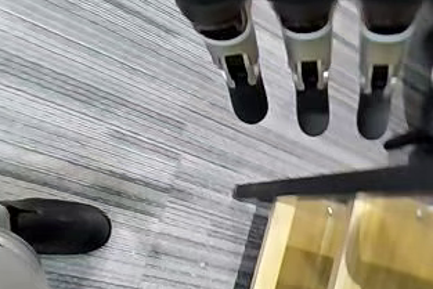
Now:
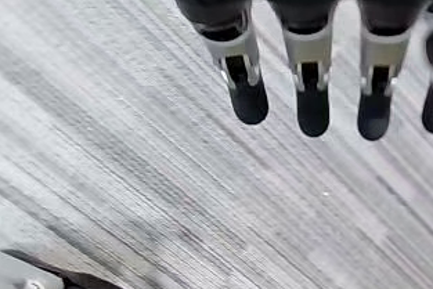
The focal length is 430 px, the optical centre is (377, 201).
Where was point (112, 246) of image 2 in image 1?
[46, 164]
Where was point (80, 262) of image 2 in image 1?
[20, 188]
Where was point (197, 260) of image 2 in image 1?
[139, 154]
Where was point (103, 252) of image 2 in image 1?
[38, 173]
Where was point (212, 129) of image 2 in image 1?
[93, 13]
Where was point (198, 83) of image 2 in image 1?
out of view
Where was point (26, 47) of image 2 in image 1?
out of view
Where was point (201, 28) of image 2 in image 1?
on the gripper
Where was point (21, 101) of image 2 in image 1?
out of view
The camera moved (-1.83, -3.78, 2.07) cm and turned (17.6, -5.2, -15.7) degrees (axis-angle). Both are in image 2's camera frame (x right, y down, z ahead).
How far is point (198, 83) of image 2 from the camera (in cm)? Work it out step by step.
Same point in image 1: out of view, so can't triangulate
Depth ≈ 59.6 cm
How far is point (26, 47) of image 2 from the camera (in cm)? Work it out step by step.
Same point in image 1: out of view, so can't triangulate
Depth ≈ 50.2 cm
